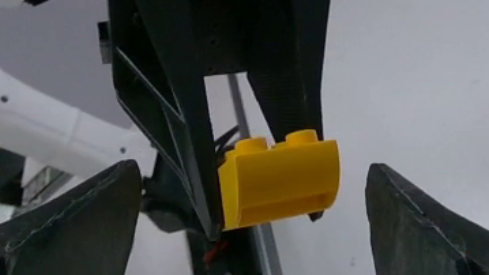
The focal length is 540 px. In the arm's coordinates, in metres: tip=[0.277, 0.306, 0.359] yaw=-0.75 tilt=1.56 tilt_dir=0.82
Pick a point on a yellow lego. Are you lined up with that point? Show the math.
Yellow lego: pixel (281, 180)
Spot straight below the gripper: (256, 174)
Gap right in the image ≈ 0.003 m
Gap up in the image ≈ 0.000 m
Image right, in the arm's axes = (cos(yaw), sin(yaw)) = (cos(-0.75), sin(-0.75)) = (0.732, -0.682)
Image up, in the arm's axes = (-sin(yaw), cos(yaw)) = (0.682, 0.732)
Move = gap right * image right + gap up * image up = 0.003 * (0.732, -0.682) + 0.000 * (0.682, 0.732) = (0.002, -0.002) m
New position = tip + move = (0.277, 0.306) + (0.002, -0.002) = (0.279, 0.304) m
Distance to move = sqrt(0.002^2 + (-0.002)^2) = 0.003 m
Lined up (within 0.02 m)? 0.003 < 0.02, so yes
